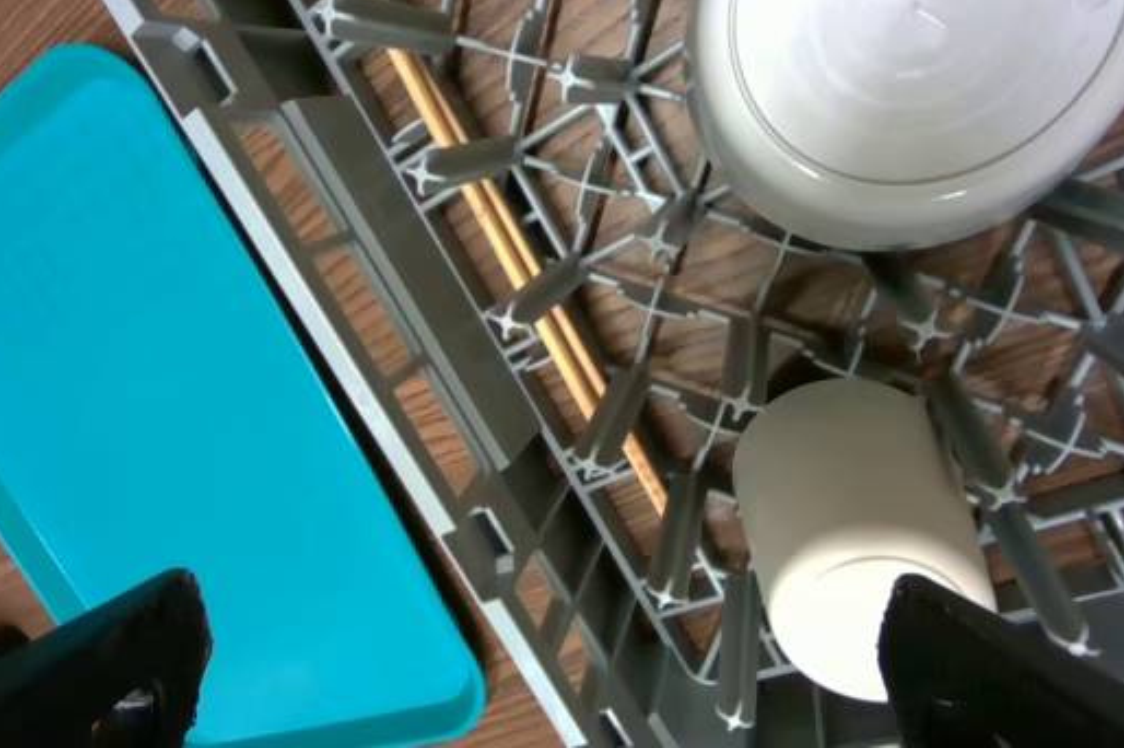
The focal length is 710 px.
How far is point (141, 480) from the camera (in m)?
0.428
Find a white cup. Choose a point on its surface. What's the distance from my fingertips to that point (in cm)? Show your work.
Where the fingertips would meet: at (538, 612), depth: about 9.5 cm
White cup: at (856, 508), depth: about 18.7 cm
Forward = object depth - fingertip depth = 18.7 - 9.5 = 9.2 cm
Right of the fingertips: about 8.4 cm
Down from the fingertips: about 0.7 cm
Total distance = sqrt(forward^2 + right^2 + down^2) = sqrt(9.2^2 + 8.4^2 + 0.7^2) = 12.5 cm
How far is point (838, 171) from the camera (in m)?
0.170
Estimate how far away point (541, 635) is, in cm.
25.6
